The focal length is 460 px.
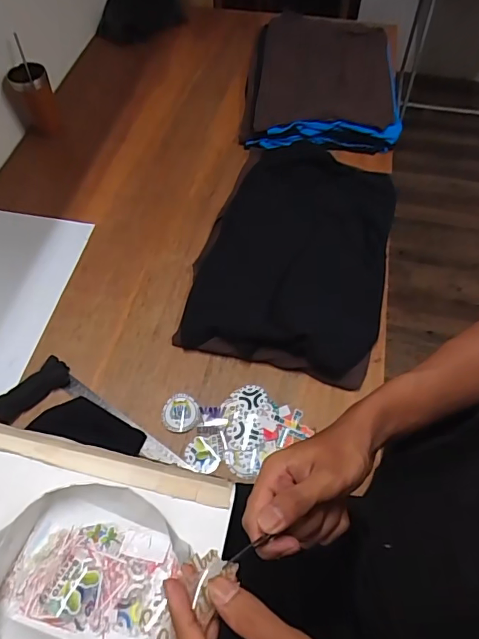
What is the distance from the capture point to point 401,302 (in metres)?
1.825

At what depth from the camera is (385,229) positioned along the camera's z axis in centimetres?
95.9

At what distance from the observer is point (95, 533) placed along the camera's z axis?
1.652 feet

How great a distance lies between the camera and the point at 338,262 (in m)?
0.921

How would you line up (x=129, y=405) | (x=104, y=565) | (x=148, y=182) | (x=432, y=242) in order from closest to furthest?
(x=104, y=565) → (x=129, y=405) → (x=148, y=182) → (x=432, y=242)

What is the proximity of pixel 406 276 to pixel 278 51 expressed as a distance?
999mm

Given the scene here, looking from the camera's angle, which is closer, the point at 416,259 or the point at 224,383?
the point at 224,383

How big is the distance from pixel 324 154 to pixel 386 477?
793 millimetres

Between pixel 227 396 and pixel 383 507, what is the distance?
0.358m

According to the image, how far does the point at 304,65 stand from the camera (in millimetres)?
1357

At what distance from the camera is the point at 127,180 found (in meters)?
1.014

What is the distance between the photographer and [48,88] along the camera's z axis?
1.042 m

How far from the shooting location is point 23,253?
996 millimetres

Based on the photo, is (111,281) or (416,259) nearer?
(111,281)

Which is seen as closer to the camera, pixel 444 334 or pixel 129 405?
pixel 129 405

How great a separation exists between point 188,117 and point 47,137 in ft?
1.170

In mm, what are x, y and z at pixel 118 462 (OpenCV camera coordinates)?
(-147, 173, 559)

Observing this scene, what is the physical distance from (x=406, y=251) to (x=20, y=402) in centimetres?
164.3

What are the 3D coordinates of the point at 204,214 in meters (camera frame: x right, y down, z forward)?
(-0.077, -0.228, 0.993)

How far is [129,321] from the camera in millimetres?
844

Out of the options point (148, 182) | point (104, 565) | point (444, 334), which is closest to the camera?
point (104, 565)

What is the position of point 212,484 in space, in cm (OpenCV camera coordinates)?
(-3.2, 19.4, 54.7)

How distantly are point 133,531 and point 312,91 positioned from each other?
1356 mm
